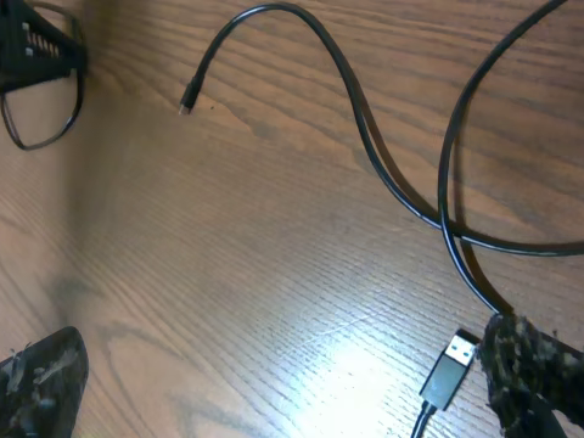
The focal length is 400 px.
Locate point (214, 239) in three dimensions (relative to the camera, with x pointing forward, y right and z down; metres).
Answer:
(0.296, -0.059, 0.015)

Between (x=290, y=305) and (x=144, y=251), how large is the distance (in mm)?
147

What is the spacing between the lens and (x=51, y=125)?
416 mm

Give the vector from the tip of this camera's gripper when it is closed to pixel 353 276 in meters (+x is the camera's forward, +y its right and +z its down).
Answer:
(0.148, 0.042, 0.001)

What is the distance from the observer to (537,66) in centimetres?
20.3

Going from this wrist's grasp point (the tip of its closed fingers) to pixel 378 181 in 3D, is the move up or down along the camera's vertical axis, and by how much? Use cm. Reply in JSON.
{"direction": "up", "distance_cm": 5.6}

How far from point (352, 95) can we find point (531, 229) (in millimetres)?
124

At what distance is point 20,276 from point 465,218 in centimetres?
46.0

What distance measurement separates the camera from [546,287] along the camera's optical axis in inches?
7.70

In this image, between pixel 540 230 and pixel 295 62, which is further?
pixel 295 62

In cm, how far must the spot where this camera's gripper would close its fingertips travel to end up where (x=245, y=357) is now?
19.5

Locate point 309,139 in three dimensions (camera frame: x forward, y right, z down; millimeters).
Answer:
(262, 11, -53)

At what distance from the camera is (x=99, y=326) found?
1.171 feet

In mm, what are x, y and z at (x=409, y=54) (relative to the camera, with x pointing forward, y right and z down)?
(234, 69, -97)

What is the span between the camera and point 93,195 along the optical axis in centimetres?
37.2

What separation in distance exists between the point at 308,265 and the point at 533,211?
128 mm

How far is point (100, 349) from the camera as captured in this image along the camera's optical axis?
354 mm

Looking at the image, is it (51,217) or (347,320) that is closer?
(347,320)

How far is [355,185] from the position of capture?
0.805 feet

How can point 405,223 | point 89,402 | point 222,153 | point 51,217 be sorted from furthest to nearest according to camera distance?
point 51,217
point 89,402
point 222,153
point 405,223

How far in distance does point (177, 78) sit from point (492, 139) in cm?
24.4

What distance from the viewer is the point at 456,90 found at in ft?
0.723

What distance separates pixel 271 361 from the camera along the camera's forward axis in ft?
0.875

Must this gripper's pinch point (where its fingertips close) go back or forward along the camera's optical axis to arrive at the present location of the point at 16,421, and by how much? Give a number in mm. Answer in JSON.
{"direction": "back", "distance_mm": 24}

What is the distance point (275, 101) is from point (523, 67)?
0.148 m

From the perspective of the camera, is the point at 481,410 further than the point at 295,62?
No

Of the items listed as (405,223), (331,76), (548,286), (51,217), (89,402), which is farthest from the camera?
(51,217)
